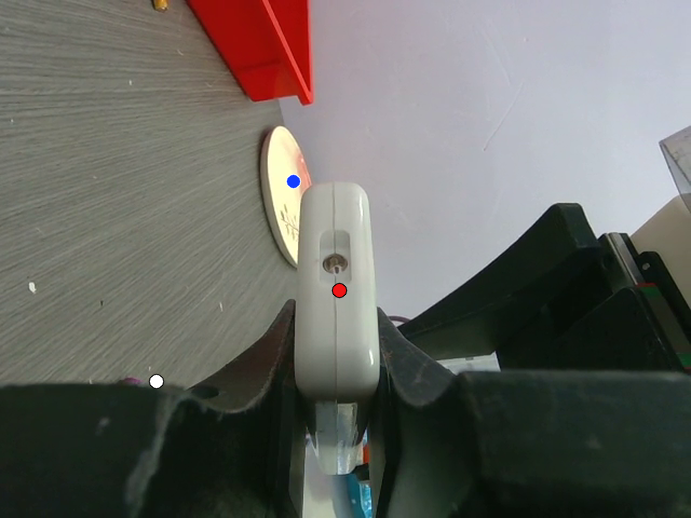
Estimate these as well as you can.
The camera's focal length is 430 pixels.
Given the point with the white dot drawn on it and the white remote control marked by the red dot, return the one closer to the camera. the white remote control marked by the red dot
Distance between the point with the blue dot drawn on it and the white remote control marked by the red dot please 57.0 cm
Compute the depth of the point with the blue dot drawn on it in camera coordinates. 63.4 cm
